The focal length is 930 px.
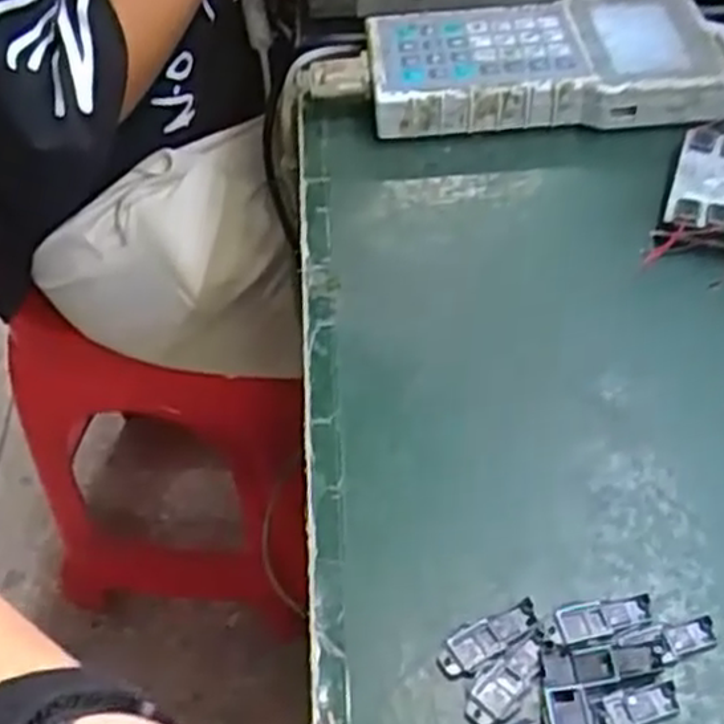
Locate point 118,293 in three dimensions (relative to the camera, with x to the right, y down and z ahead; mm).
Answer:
(-192, -54, 737)

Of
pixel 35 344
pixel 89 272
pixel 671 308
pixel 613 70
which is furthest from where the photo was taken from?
pixel 35 344

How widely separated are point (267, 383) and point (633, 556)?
0.498 m

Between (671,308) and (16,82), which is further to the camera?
(16,82)

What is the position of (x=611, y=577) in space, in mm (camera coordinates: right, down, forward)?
(94, 81, 346)

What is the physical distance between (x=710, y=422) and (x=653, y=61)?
234 millimetres

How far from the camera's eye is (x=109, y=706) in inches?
8.68

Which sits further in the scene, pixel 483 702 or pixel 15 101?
pixel 15 101

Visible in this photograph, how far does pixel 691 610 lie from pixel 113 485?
1110 millimetres

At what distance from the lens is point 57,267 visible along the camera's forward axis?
0.733m

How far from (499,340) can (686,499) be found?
11.0cm

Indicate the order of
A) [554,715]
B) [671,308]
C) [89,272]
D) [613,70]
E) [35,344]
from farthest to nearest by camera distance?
[35,344], [89,272], [613,70], [671,308], [554,715]

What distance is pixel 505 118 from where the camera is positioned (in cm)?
52.7

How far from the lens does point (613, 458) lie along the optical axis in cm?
38.8

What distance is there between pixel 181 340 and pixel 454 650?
1.538 feet

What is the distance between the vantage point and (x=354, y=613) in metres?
0.343

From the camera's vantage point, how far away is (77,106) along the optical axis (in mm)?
554

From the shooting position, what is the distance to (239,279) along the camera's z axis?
703mm

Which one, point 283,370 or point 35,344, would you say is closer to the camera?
point 283,370

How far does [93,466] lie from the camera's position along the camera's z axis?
1.341 metres

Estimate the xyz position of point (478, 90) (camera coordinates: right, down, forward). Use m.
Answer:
(0.065, -0.152, 0.516)

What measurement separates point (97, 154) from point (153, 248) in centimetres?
15.3

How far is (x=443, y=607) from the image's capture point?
0.341 m
